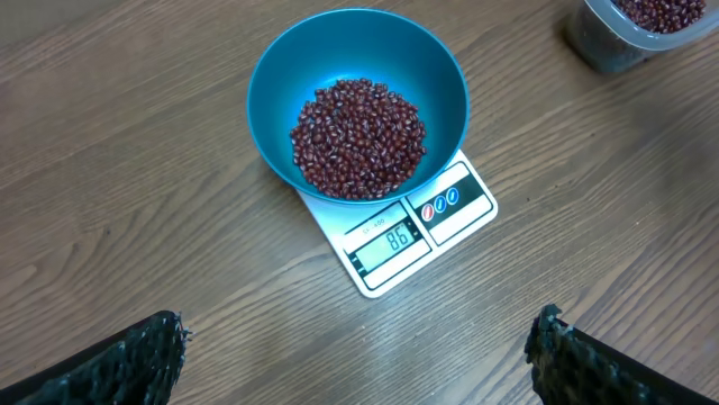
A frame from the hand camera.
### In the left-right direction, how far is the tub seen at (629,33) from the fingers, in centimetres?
25.1 cm to the right

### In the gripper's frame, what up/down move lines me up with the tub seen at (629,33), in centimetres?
6.7 cm up

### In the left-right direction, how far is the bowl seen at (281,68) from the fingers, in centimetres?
6.7 cm to the left

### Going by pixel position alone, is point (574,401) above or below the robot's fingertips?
below

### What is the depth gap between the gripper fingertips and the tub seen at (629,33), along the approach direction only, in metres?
0.302 m

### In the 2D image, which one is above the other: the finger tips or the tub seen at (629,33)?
the tub seen at (629,33)

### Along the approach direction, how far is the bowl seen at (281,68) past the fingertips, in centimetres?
25.3 cm

